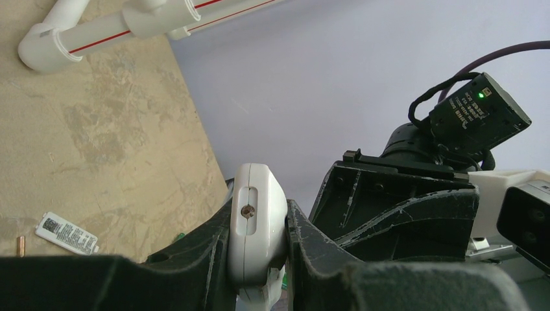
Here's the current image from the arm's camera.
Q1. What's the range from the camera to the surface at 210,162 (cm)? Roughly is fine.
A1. The camera is 68cm from the surface at 210,162.

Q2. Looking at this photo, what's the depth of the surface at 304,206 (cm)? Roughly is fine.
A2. Estimated at 83cm.

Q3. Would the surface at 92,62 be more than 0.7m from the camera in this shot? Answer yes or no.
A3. no

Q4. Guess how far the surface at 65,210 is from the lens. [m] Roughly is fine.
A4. Close to 0.27m.

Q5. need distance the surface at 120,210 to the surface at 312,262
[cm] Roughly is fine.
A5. Estimated: 35cm.

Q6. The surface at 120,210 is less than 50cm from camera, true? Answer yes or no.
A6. yes

